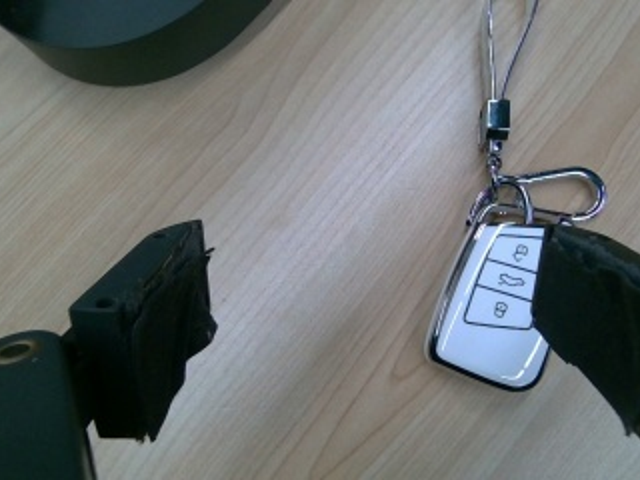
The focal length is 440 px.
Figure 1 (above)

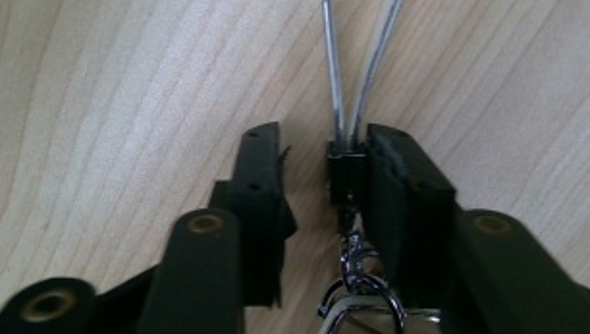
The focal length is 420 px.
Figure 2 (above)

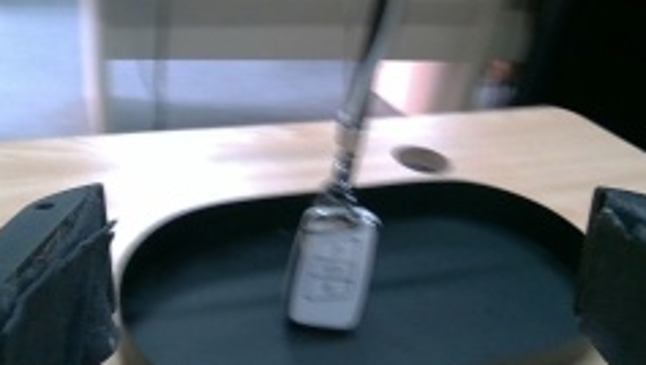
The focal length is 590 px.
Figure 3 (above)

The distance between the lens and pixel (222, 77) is 2306 mm.
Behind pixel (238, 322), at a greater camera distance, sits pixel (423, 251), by 86 mm.
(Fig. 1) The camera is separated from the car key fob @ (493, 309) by 152 mm.
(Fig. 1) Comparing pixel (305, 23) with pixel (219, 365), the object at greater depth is pixel (305, 23).
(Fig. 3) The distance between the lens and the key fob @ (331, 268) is 301 mm.
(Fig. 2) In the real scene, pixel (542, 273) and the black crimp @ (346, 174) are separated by 43 mm, point to point.
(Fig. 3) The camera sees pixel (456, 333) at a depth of 332 mm.
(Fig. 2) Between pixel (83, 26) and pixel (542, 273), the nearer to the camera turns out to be pixel (542, 273).
